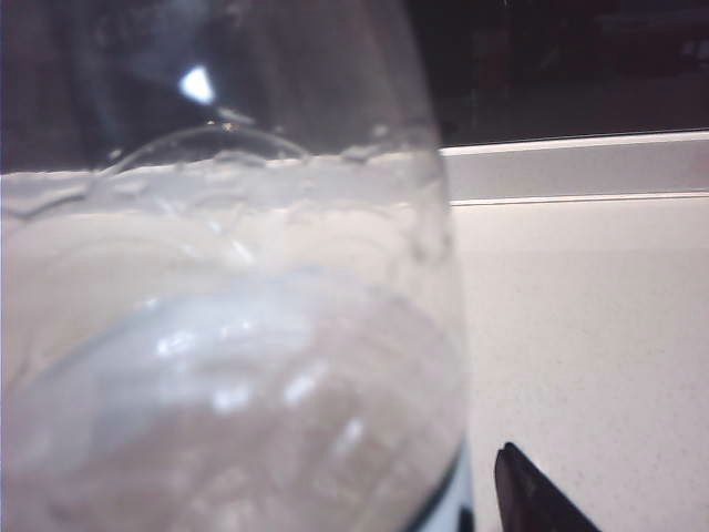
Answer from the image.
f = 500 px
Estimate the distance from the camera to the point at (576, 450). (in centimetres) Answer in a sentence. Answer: The point at (576, 450) lies at roughly 21.9 cm from the camera.
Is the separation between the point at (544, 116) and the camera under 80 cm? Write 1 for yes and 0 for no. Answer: 1
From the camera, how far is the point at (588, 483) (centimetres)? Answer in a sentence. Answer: Seen from the camera, the point at (588, 483) lies at a depth of 20.3 cm.
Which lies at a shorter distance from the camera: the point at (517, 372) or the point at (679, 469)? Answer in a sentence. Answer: Comparing the point at (517, 372) with the point at (679, 469), the nearer to the camera is the point at (679, 469).
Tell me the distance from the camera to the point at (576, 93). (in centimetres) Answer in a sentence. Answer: The camera sees the point at (576, 93) at a depth of 47.6 cm.
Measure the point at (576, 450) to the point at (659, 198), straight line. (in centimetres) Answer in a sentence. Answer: The segment joining the point at (576, 450) and the point at (659, 198) has a length of 36.5 cm.
